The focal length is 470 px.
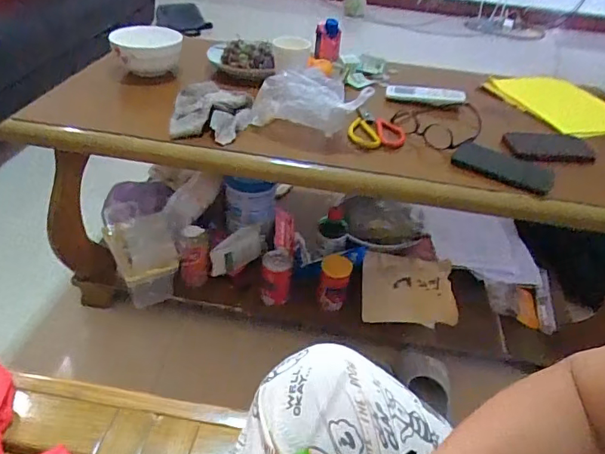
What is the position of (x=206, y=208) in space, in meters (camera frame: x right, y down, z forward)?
(-0.223, -0.044, 1.086)

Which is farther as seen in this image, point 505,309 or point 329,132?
point 505,309

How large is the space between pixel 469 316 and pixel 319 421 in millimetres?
752

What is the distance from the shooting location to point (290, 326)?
3.368 ft

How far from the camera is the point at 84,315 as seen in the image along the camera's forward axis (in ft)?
3.575

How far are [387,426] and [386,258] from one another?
682 mm

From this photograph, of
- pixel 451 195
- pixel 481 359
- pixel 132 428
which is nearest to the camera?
pixel 132 428

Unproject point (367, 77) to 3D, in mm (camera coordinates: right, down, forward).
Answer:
(151, -347, 1079)

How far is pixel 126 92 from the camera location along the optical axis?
97.0 cm

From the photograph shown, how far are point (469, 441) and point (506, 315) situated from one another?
2.626 feet

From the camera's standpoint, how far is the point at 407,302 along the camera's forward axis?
3.204ft

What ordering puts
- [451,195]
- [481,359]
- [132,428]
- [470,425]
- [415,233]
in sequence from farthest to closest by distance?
[415,233] → [481,359] → [451,195] → [132,428] → [470,425]

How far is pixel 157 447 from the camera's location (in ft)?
1.832

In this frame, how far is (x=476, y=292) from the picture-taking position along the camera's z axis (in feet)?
3.573

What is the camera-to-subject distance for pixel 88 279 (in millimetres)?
1030

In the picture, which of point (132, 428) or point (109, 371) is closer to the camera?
point (132, 428)

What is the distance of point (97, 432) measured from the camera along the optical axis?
0.575 metres

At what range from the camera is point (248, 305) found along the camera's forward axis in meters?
1.041

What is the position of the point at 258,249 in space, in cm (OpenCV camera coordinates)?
(-10.2, 5.2, 108.9)

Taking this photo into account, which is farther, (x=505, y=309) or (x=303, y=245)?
(x=303, y=245)

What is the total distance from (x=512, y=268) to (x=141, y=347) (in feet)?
3.088

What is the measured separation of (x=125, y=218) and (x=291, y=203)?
393 millimetres

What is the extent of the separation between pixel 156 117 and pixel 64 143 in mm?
296
